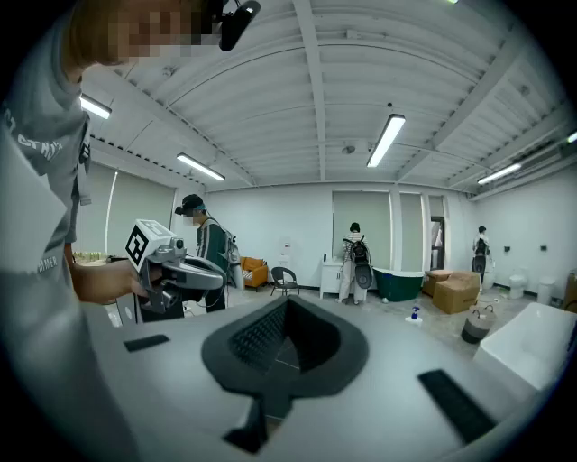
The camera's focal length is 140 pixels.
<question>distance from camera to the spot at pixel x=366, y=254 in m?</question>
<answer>2.21 m</answer>
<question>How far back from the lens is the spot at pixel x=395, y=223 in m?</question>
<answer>2.80 m</answer>
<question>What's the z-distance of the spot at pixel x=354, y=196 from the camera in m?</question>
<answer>3.20 m</answer>
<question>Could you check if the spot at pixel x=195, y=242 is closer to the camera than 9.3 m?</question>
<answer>Yes</answer>
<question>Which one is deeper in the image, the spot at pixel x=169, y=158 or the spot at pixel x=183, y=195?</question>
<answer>The spot at pixel x=183, y=195</answer>
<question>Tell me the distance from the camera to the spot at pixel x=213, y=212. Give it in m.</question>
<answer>4.12 m</answer>
